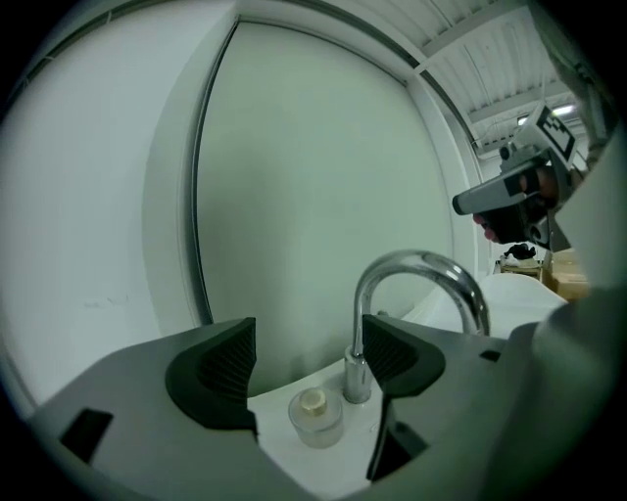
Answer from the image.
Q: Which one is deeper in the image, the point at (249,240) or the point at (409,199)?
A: The point at (409,199)
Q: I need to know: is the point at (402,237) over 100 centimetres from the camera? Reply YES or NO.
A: NO
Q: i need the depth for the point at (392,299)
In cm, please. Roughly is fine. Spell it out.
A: Fifty-four centimetres
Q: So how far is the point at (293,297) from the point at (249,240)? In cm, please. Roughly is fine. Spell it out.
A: Seventeen centimetres
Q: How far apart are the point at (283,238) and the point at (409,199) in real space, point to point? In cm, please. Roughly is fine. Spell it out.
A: Sixty-four centimetres
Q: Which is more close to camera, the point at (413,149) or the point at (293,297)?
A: The point at (293,297)
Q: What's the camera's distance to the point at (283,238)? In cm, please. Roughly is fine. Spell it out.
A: Thirty-four centimetres
